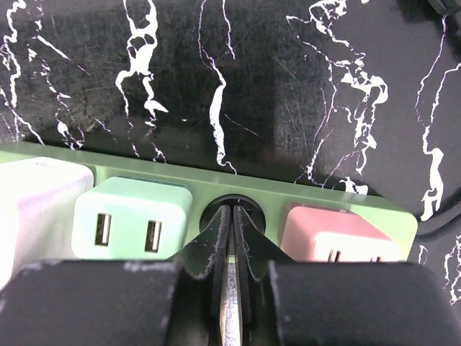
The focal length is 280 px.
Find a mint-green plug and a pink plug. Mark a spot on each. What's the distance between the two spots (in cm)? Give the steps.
Mint-green plug: pixel (131, 220), depth ≈ 10.7 cm
Pink plug: pixel (335, 231), depth ≈ 11.6 cm
Offset in the image plane ≈ 8.1 cm
Depth offset = 11.6 - 10.7 = 0.9 cm
Straight-line distance = √(offset in the image plane² + depth offset²) = √(8.1² + 0.9²) = 8.1 cm
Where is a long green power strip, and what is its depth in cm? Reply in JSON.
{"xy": [302, 189], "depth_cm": 17.1}
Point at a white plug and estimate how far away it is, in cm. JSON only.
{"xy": [36, 193], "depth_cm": 10.5}
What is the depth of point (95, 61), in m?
0.157
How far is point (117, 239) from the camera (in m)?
0.107
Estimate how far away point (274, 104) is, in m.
0.169
